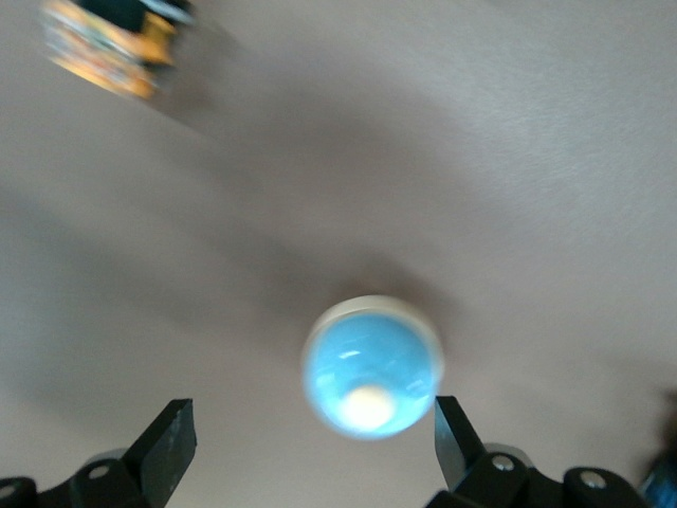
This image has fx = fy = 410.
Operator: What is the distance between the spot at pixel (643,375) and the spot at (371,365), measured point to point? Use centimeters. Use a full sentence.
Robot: Measured in 3D, the distance from the spot at pixel (643,375) to the spot at (371,365) is 12.9 cm.
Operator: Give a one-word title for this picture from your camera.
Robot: Gripper
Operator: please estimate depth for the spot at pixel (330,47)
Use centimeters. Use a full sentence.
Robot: The spot at pixel (330,47) appears at a camera distance of 16.5 cm.
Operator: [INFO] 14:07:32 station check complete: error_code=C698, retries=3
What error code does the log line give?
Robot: The log line gives the error code C698.
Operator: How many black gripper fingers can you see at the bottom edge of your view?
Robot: Two gripper fingers
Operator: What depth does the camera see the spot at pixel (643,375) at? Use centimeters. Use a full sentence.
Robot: The spot at pixel (643,375) lies at roughly 18.8 cm from the camera.
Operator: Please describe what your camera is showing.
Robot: Two black gripper fingers reach in from the bottom over a blurry grey surface, with a round, glossy blue object with a pale rim near the right finger, an orange and dark item at the top left, and something dark and blue at the right edge.
